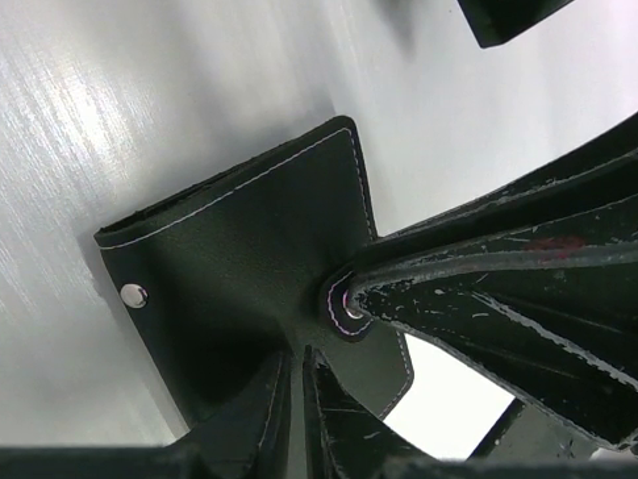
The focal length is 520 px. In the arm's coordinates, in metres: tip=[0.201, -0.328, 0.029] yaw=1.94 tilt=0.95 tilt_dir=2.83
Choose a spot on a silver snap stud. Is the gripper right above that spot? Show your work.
Silver snap stud: pixel (134, 295)
Where the gripper would land: (259, 348)
Offset right in the picture ≈ -0.043 m
Offset up in the picture ≈ 0.024 m
Picture right, in the arm's axes = (cos(yaw), sin(yaw)) = (cos(1.94), sin(1.94)) = (-0.361, 0.933)
Picture up, in the arm's axes = (-sin(yaw), cos(yaw)) = (-0.933, -0.361)
Move = offset right × picture right + offset up × picture up = -0.043 × (-0.361, 0.933) + 0.024 × (-0.933, -0.361) = (-0.007, -0.049) m
Goal = tip + move = (0.201, -0.328) + (-0.007, -0.049) = (0.194, -0.377) m
Length of the move = √((-0.007)² + (-0.049)²) = 0.049 m
Lined up (within 0.02 m)? 0.049 ≥ 0.02, so no
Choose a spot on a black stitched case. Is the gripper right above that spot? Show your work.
Black stitched case: pixel (240, 261)
Where the gripper would land: (259, 348)
Offset right in the picture ≈ -0.016 m
Offset up in the picture ≈ 0.031 m
Picture right, in the arm's axes = (cos(yaw), sin(yaw)) = (cos(1.94), sin(1.94)) = (-0.361, 0.933)
Picture up, in the arm's axes = (-sin(yaw), cos(yaw)) = (-0.933, -0.361)
Move = offset right × picture right + offset up × picture up = -0.016 × (-0.361, 0.933) + 0.031 × (-0.933, -0.361) = (-0.023, -0.026) m
Goal = tip + move = (0.201, -0.328) + (-0.023, -0.026) = (0.178, -0.354) m
Length of the move = √((-0.023)² + (-0.026)²) = 0.035 m
Lined up (within 0.02 m)? 0.035 ≥ 0.02, so no
